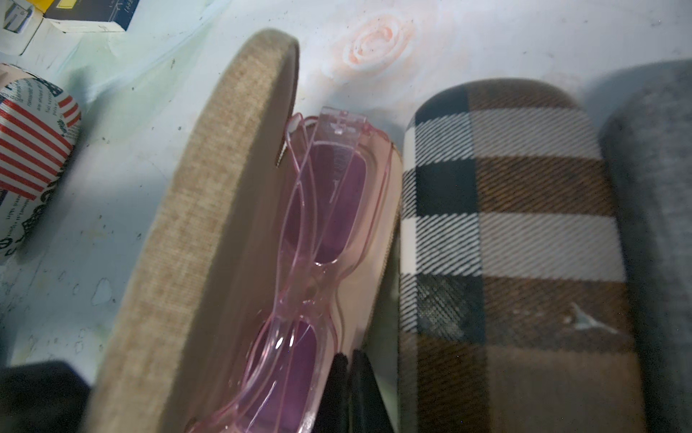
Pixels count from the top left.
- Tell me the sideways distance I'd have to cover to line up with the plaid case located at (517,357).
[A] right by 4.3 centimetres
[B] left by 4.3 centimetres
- [A]
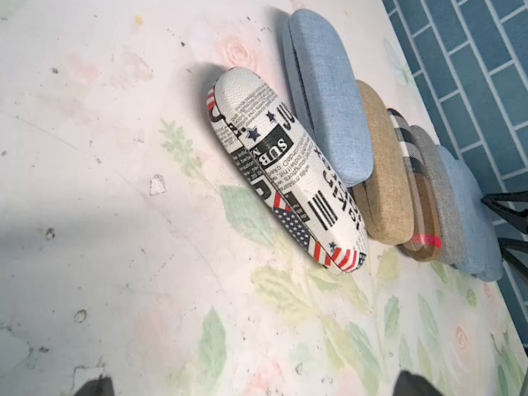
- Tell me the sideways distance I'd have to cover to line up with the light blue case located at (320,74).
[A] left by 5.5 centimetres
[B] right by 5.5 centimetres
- [B]
